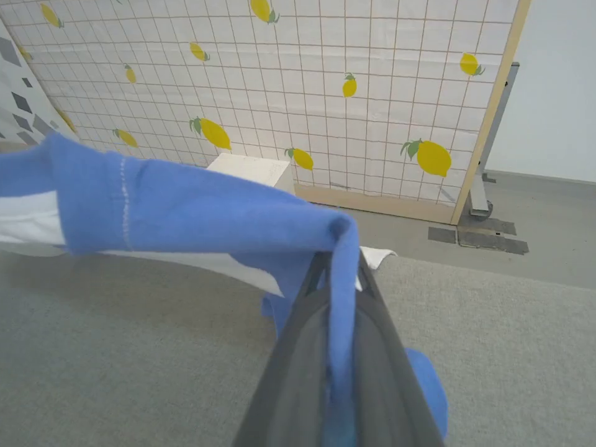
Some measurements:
Ranking the lemon-print grid panel seen at (334, 93) and the spot at pixel (578, 334) by depth, the farther comes out as the lemon-print grid panel seen at (334, 93).
The z-distance from the camera to the spot at pixel (146, 340) is 268 mm.
Measured point to point, the lemon-print grid panel seen at (334, 93) and the spot at pixel (146, 340) are 600 mm apart.
The camera is separated from the spot at pixel (79, 365) by 258 mm.
Of the spot at pixel (160, 357) and the spot at pixel (176, 302), the shallower in depth is the spot at pixel (160, 357).
The estimated depth of the spot at pixel (503, 302) from the camera is 262 mm.
From the lens, the spot at pixel (433, 176) is about 725 mm away.
